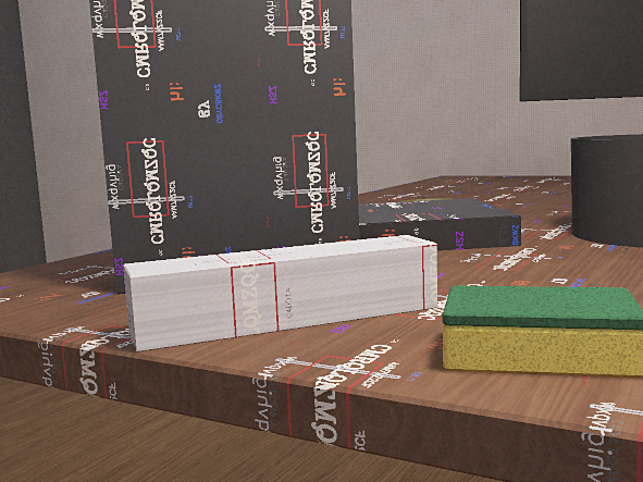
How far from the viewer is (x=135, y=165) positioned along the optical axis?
0.522 m

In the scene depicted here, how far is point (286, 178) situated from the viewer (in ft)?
1.783

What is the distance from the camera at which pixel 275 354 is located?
376mm

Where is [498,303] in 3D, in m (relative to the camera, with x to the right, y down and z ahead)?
(0.086, 0.030, 0.346)

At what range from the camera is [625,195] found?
626 mm

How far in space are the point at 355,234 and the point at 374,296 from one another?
0.131 meters

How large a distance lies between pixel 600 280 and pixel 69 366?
0.360 m

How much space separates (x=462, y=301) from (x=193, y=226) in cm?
25.1

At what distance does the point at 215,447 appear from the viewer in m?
2.266

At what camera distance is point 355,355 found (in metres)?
0.368

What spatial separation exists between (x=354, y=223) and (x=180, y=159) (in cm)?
14.0

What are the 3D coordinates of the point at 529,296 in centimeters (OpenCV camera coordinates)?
(10.4, 2.8, 35.6)

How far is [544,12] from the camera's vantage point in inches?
40.87

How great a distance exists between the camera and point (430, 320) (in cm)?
42.6

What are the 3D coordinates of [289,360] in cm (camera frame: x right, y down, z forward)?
(-1.6, 6.1, 36.4)

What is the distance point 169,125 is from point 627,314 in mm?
342

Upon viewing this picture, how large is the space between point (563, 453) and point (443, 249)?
386 mm

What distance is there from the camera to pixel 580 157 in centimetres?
66.9

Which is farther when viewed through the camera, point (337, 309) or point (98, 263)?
point (98, 263)
